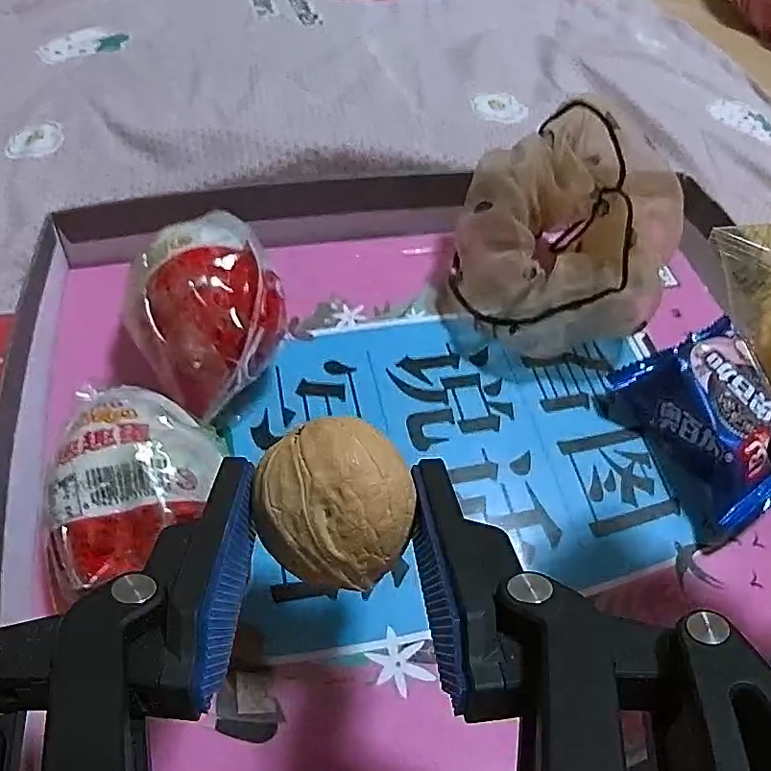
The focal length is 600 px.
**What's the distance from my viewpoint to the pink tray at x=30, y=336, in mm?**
190 mm

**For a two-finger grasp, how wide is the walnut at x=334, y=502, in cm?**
3.2 cm

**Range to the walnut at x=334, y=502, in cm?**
10.2 cm

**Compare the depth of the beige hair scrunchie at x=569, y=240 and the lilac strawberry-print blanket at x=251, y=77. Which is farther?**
the lilac strawberry-print blanket

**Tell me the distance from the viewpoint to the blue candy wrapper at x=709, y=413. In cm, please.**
17.1 cm

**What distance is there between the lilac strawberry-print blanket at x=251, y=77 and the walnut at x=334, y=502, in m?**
0.311 m

